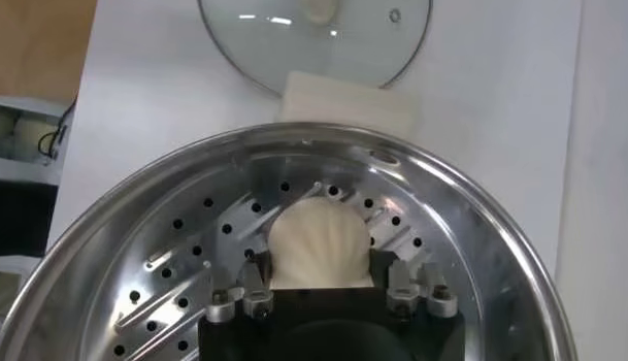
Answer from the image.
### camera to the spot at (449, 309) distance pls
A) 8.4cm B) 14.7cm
B

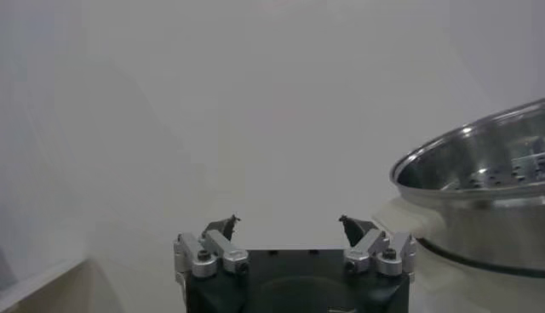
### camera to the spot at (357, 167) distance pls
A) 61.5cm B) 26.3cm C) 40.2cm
A

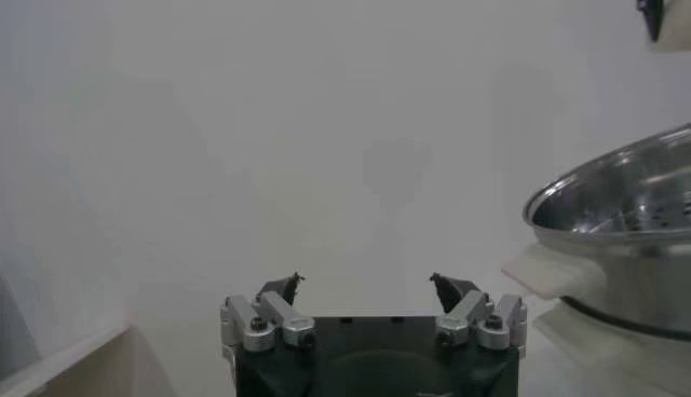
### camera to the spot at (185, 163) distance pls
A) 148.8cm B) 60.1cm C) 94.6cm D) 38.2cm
B

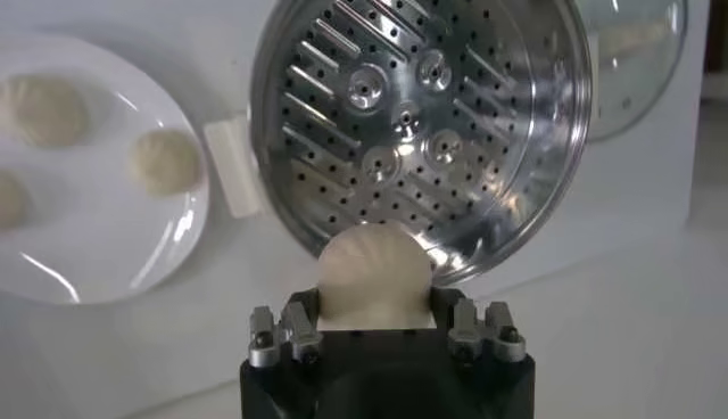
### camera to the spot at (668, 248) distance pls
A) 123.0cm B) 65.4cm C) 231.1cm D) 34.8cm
B

